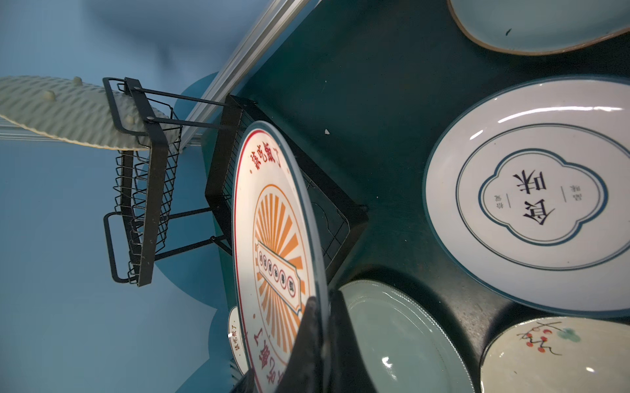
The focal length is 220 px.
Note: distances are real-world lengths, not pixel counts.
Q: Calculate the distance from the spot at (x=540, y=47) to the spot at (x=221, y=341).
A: 0.981 m
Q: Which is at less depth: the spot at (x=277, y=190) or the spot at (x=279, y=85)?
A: the spot at (x=277, y=190)
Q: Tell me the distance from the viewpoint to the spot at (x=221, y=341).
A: 0.744 m
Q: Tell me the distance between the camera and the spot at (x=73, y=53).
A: 0.388 m
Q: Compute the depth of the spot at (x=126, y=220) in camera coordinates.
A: 0.456 m
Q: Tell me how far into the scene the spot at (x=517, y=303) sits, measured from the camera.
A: 0.238 m
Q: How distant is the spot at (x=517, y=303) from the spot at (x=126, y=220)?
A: 0.649 m
